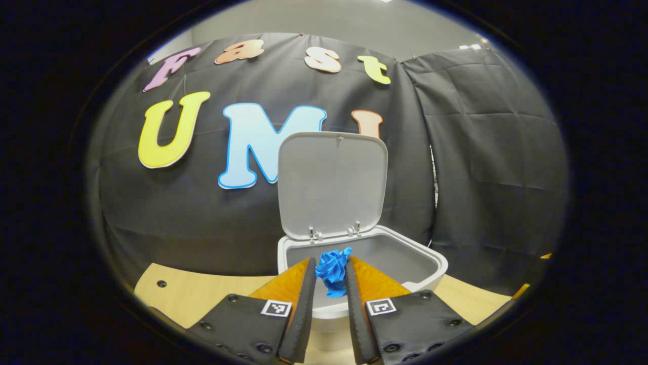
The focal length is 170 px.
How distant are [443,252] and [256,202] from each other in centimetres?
84.0

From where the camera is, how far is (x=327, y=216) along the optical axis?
29.1cm

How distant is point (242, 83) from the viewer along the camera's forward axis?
0.435 meters

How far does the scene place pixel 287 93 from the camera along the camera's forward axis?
52.2cm

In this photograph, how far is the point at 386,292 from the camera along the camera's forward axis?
0.236 feet

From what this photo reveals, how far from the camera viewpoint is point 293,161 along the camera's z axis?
256 mm

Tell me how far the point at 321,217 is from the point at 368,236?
11.0 centimetres

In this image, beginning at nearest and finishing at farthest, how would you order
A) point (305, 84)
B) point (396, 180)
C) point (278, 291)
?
point (278, 291), point (305, 84), point (396, 180)

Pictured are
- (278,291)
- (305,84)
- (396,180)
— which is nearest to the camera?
(278,291)

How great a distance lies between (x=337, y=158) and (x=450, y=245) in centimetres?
70.7

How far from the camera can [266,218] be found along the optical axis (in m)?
0.487

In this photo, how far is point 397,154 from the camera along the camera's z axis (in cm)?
71.2

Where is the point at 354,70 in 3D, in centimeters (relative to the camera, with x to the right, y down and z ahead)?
(15.6, -72.0, 65.6)

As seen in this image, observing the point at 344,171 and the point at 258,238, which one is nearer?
the point at 344,171

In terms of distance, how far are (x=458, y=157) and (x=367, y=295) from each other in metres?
0.776

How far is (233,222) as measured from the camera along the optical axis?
1.458 feet

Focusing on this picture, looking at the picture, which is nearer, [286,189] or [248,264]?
[286,189]

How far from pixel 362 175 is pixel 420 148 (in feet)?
1.946

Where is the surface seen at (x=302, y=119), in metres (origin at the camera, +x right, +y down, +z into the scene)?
(-0.084, -0.277, 0.540)

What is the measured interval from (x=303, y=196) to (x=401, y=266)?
24.7 centimetres

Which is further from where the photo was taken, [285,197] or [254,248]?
[254,248]

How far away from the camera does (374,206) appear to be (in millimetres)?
320

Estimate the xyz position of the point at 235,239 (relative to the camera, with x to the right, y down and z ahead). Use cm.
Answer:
(-29.6, 19.7, 44.9)
